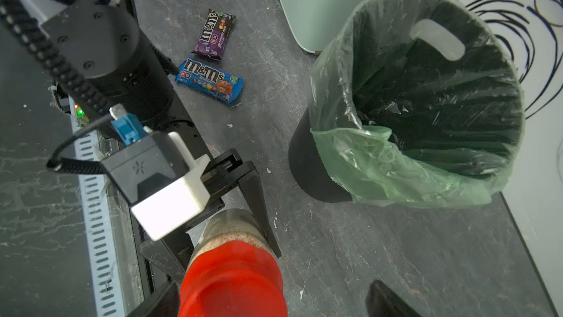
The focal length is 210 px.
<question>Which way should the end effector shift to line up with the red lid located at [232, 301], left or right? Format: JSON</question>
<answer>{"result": "left"}</answer>
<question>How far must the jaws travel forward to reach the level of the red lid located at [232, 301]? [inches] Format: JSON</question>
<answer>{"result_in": 0.4}</answer>
